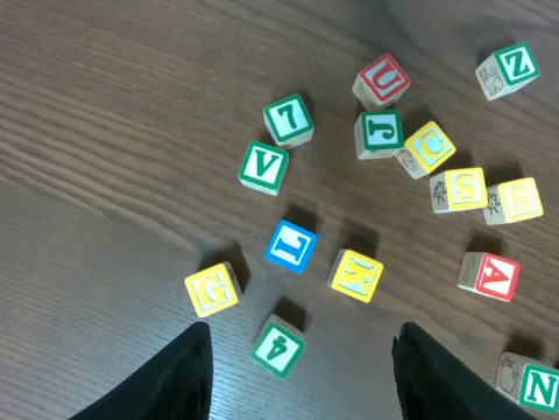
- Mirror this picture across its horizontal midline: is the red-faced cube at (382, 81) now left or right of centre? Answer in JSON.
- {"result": "right"}
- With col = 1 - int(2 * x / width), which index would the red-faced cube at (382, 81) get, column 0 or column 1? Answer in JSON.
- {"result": "column 0"}
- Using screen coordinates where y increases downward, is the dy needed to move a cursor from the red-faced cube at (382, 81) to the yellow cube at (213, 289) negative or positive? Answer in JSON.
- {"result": "positive"}
